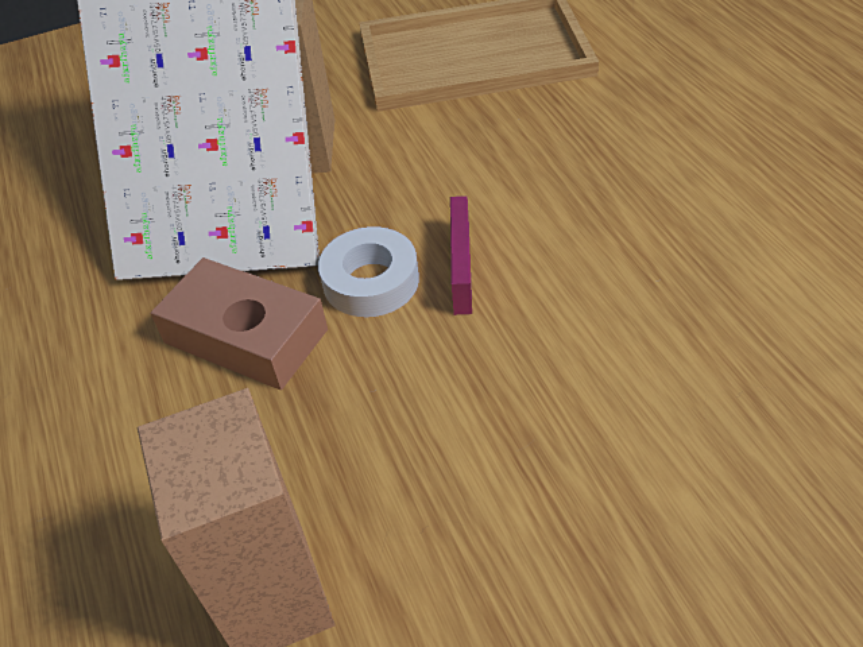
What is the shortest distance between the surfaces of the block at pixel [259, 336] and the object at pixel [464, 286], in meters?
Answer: 0.079
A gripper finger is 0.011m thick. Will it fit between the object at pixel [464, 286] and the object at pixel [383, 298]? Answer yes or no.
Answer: Yes
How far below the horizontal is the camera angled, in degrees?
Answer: 49
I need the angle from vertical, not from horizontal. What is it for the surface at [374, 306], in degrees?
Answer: 0
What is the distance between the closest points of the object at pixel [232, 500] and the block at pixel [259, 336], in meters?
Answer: 0.095
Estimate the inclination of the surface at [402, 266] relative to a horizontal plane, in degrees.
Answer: 0
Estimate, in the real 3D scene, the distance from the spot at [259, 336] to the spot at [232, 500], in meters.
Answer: 0.194
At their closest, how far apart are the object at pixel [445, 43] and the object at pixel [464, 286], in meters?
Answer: 0.148
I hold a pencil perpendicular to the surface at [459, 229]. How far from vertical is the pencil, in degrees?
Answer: 1
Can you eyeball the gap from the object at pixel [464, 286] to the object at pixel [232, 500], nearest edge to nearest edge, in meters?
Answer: 0.166
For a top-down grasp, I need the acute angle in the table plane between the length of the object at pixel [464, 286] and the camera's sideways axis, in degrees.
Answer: 90
